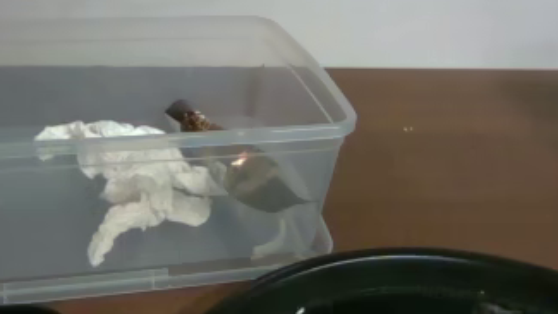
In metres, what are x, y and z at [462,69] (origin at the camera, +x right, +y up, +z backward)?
(0.207, 0.101, -0.675)

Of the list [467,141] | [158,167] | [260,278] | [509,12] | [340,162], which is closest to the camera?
[158,167]

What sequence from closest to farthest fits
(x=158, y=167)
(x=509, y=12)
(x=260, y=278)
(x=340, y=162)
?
(x=158, y=167)
(x=260, y=278)
(x=340, y=162)
(x=509, y=12)

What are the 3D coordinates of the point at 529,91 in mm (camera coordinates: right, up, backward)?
(266, 71, -641)

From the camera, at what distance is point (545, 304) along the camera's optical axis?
35.5cm

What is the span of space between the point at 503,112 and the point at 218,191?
0.388m

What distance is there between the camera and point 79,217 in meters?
0.290

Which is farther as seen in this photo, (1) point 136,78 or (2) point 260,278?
(1) point 136,78

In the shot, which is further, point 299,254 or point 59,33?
point 59,33

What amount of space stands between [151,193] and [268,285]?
8.5 centimetres

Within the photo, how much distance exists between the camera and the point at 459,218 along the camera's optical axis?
428 mm

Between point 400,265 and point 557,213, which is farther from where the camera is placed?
point 557,213

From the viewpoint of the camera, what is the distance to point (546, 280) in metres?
0.356

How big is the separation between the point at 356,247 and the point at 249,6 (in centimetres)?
31.4

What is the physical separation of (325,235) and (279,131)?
11.0 centimetres

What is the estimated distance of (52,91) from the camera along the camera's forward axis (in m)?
0.430

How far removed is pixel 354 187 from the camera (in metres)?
0.445

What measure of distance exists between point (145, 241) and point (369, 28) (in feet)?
1.355

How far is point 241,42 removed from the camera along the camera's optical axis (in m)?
0.453

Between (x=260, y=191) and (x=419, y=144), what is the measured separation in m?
0.240

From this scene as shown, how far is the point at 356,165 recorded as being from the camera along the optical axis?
18.59 inches

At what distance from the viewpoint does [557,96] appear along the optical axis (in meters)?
0.635

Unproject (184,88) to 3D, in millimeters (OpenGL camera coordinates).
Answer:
(-80, 58, -462)
